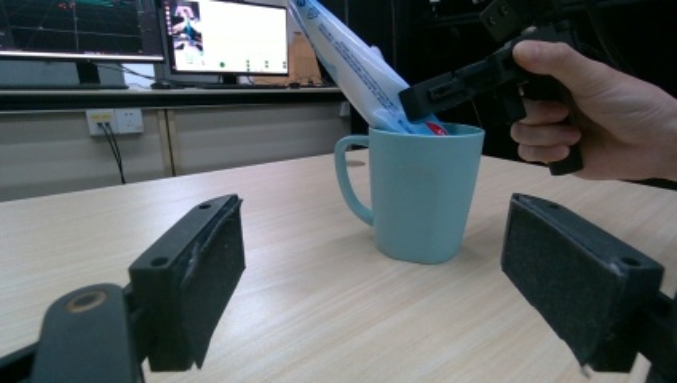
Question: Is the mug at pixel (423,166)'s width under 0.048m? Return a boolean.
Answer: false

